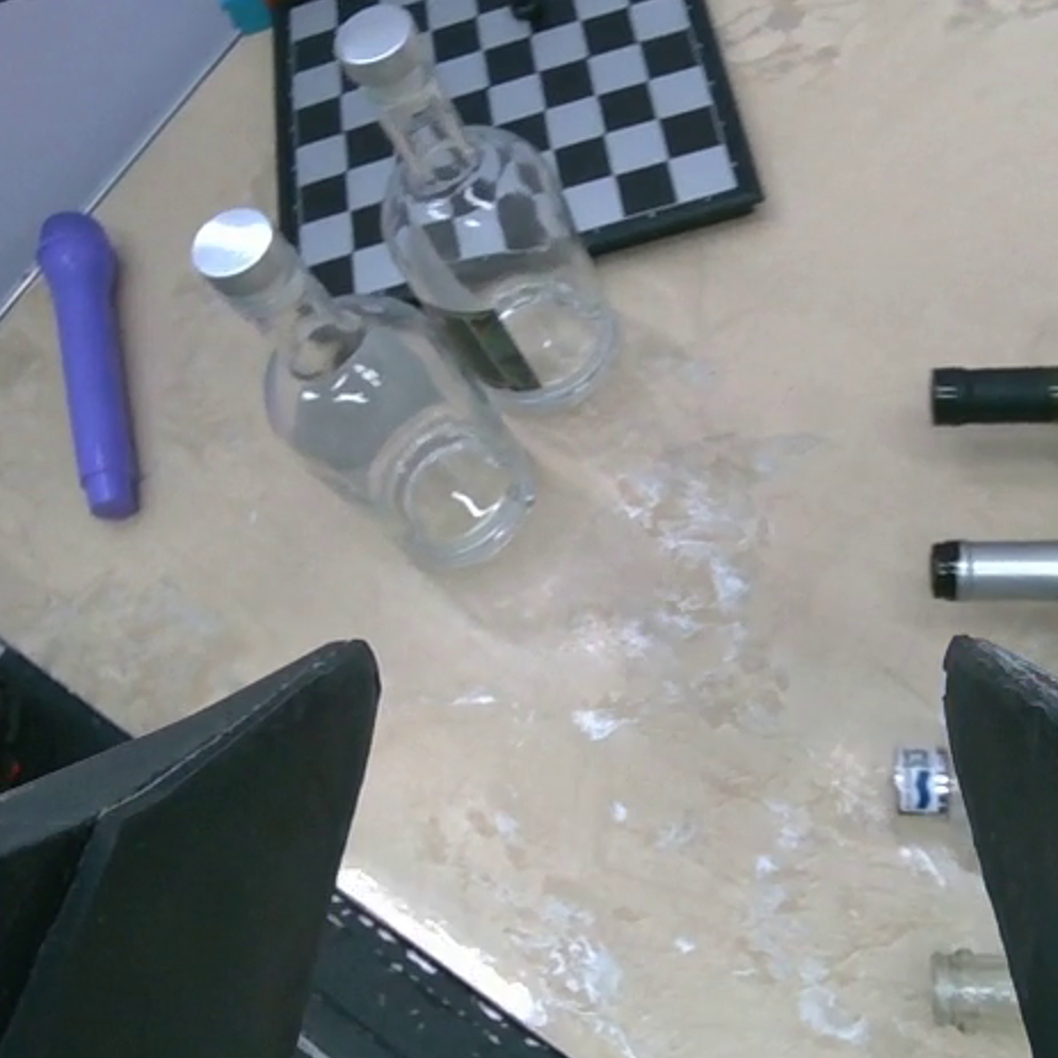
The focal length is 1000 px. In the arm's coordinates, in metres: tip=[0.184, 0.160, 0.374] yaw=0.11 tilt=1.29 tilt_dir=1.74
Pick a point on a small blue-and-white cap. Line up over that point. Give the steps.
Small blue-and-white cap: pixel (922, 782)
Spot straight below the gripper: (810, 942)
Error right in the image ≈ 0.055 m
Error up in the image ≈ 0.055 m
Image right, in the arm's axes = (cos(yaw), sin(yaw)) = (cos(0.11), sin(0.11)) = (0.994, 0.110)
Image up, in the arm's axes = (-sin(yaw), cos(yaw)) = (-0.110, 0.994)
Move = error right × image right + error up × image up = 0.055 × (0.994, 0.110) + 0.055 × (-0.110, 0.994) = (0.049, 0.061) m
Goal = tip + move = (0.184, 0.160) + (0.049, 0.061) = (0.233, 0.221) m
Distance to move = √(0.049² + 0.061²) = 0.078 m
Lined up already (within 0.02 m)? 0.078 ≥ 0.02, so no
